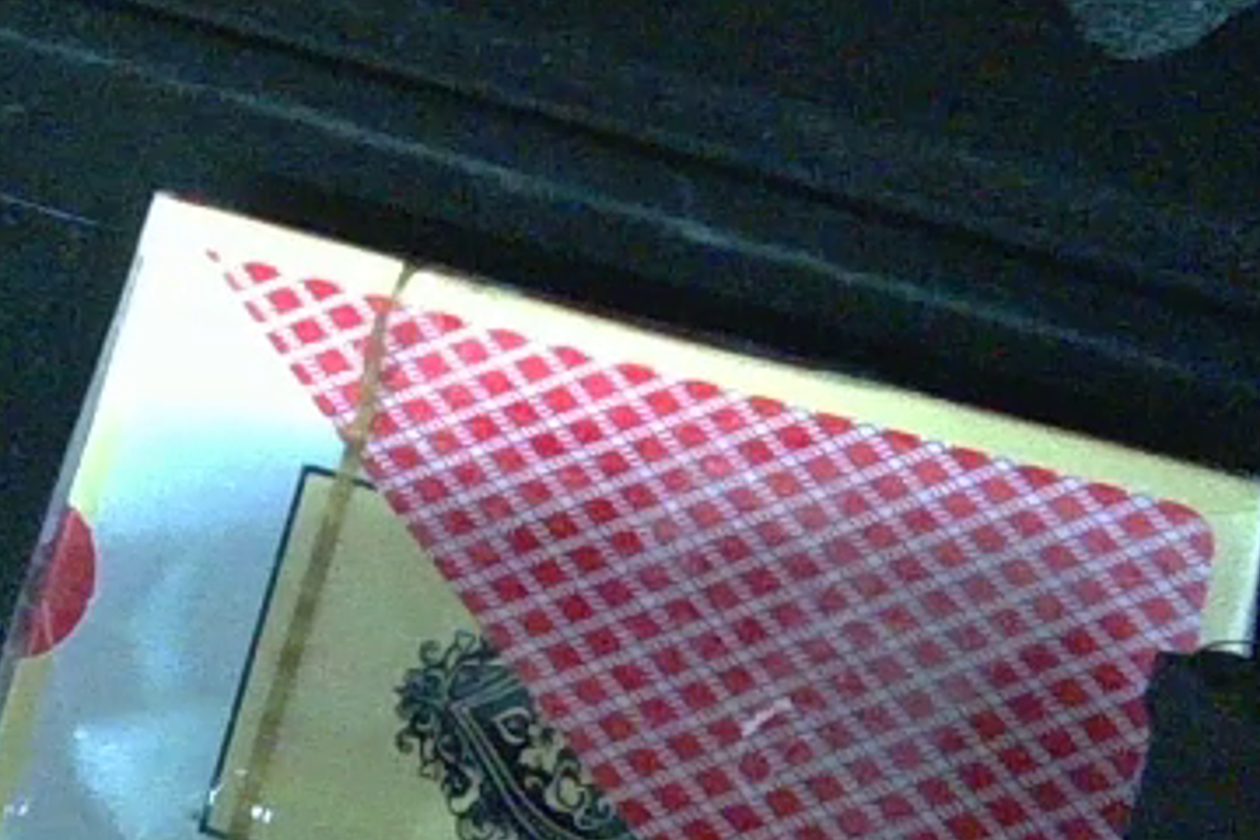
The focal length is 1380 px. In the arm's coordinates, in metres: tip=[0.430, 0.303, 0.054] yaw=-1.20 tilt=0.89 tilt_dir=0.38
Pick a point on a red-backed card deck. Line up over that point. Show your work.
Red-backed card deck: at (684, 701)
Spot straight below the gripper: (491, 736)
Gap right in the picture ≈ 0.014 m
Gap up in the picture ≈ 0.003 m
Picture right, in the arm's axes = (cos(yaw), sin(yaw)) = (cos(-1.20), sin(-1.20)) = (0.362, -0.932)
Picture up, in the arm's axes = (-sin(yaw), cos(yaw)) = (0.932, 0.362)
Move = gap right · picture right + gap up · picture up = 0.014 · (0.362, -0.932) + 0.003 · (0.932, 0.362) = (0.008, -0.012) m
New position = tip + move = (0.430, 0.303) + (0.008, -0.012) = (0.438, 0.291) m
Length of the move = √(0.008² + (-0.012)²) = 0.014 m
Lined up before moving (within 0.02 m)? 0.014 < 0.02, so yes
